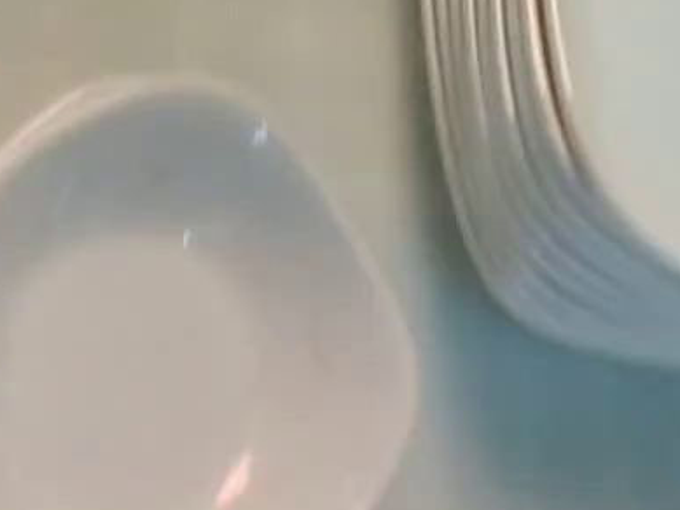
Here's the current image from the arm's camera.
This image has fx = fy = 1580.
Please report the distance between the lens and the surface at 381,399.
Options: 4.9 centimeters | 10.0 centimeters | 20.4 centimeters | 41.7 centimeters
41.7 centimeters
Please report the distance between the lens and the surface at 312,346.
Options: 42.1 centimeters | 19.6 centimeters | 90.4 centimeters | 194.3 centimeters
42.1 centimeters
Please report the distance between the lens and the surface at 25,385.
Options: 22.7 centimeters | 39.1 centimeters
39.1 centimeters
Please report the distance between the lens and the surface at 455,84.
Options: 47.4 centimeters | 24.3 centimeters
47.4 centimeters
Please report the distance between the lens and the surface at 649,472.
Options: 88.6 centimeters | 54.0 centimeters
54.0 centimeters
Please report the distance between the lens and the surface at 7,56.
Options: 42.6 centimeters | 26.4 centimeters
42.6 centimeters
